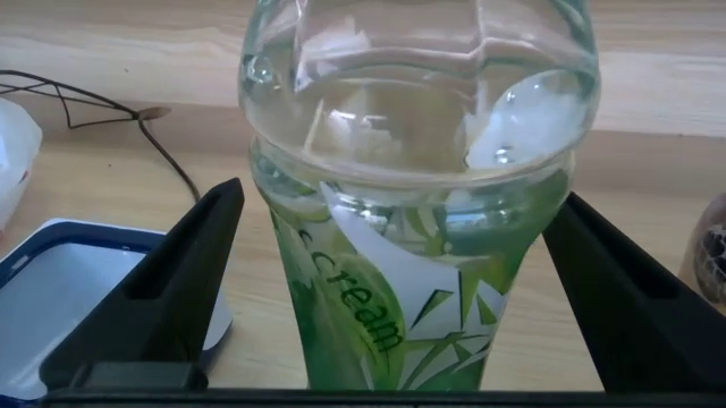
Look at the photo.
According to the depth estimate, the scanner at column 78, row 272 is 0.170 metres from the camera.
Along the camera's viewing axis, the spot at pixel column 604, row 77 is 0.374 metres out.
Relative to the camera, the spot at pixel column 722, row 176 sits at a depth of 0.328 metres.
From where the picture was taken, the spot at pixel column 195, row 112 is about 0.485 metres away.
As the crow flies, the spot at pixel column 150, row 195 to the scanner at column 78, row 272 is 0.176 metres.
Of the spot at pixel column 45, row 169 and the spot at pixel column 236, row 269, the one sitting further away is the spot at pixel column 45, row 169.
